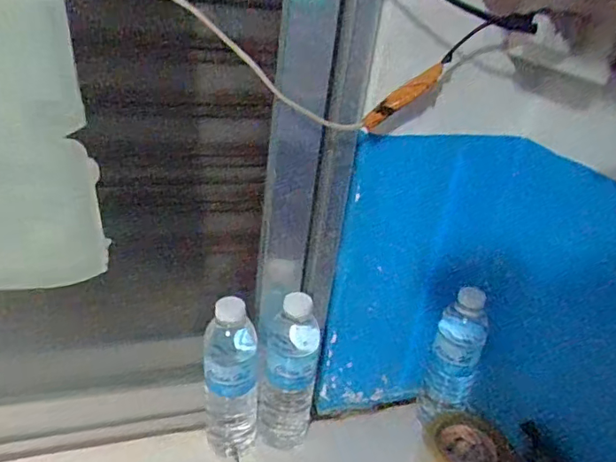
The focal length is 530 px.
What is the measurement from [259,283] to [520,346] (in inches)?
11.98

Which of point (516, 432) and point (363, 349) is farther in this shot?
point (363, 349)

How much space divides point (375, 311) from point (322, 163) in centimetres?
20.6

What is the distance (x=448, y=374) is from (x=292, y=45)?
0.440 meters

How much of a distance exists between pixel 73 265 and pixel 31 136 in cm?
13.6

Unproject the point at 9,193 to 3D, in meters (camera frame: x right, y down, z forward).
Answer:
(-0.277, -0.035, 0.492)

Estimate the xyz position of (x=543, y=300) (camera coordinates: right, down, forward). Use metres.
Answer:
(0.254, 0.075, 0.577)

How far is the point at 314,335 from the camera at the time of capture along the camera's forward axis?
1.969ft

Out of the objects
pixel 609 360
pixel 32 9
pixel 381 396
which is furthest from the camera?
pixel 381 396

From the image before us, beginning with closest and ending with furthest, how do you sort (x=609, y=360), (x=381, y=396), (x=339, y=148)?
(x=609, y=360) < (x=339, y=148) < (x=381, y=396)

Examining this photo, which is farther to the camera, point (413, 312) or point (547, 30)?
point (413, 312)

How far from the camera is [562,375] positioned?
55.9 cm

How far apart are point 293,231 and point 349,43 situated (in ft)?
0.667

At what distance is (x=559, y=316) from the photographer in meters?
0.561

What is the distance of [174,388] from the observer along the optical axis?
24.82 inches

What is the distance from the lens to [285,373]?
0.608 meters

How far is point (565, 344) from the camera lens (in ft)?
1.810

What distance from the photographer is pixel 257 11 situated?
1.604 ft

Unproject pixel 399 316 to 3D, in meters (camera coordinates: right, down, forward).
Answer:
(0.117, 0.109, 0.682)

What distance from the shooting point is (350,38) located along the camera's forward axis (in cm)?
52.3

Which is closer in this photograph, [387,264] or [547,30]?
[547,30]

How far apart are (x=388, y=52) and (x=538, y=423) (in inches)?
16.78

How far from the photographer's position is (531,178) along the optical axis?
56.0cm
